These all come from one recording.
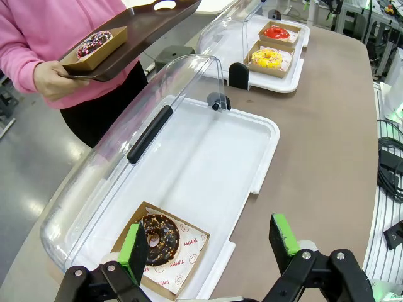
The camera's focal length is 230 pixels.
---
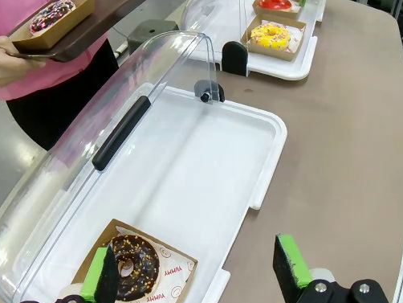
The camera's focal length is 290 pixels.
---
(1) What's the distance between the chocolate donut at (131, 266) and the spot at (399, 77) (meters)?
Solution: ~0.706 meters
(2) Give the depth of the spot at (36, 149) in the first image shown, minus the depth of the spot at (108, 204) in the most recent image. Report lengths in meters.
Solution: 1.398 meters
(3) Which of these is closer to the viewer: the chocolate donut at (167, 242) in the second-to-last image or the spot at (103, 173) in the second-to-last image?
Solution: the spot at (103, 173) in the second-to-last image
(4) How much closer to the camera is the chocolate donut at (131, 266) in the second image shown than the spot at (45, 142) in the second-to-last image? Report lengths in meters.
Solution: 1.517 meters
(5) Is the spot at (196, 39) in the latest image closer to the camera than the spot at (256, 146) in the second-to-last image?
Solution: yes
